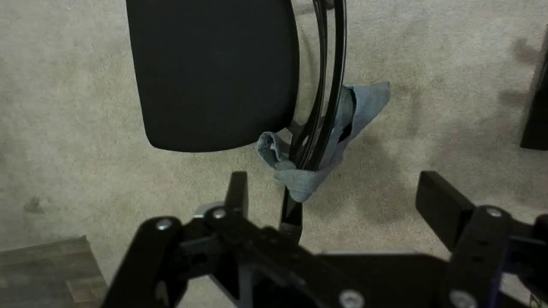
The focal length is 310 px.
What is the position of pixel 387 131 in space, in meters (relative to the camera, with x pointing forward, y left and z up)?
(1.168, -0.413, 0.088)

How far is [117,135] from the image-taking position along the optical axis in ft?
4.945

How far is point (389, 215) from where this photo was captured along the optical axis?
1.248m

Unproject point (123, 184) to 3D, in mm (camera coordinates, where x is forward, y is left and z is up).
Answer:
(1560, 757, -146)

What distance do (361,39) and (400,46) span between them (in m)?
0.137

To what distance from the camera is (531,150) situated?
1054 mm

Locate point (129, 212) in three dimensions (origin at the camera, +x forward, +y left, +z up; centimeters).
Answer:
(159.1, 74.2, -29.4)

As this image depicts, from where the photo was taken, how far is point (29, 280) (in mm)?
1953

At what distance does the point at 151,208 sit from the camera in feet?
5.081

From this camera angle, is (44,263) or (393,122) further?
(44,263)

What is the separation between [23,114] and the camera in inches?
64.95

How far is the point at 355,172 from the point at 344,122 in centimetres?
71.5

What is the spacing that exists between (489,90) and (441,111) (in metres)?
0.154

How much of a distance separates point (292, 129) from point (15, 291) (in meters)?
2.300

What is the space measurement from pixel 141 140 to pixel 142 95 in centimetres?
68.7

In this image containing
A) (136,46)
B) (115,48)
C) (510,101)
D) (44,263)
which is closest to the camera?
(136,46)

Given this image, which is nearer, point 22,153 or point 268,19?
point 268,19

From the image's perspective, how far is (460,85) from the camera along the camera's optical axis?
106.4cm

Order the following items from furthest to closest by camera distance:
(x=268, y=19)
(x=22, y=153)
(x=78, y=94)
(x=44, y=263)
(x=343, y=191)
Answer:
(x=44, y=263) → (x=22, y=153) → (x=78, y=94) → (x=343, y=191) → (x=268, y=19)

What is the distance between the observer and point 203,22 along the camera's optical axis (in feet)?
2.461

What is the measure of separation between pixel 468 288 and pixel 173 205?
1.551m

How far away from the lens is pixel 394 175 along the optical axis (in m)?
1.204

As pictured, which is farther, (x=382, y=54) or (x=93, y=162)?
(x=93, y=162)
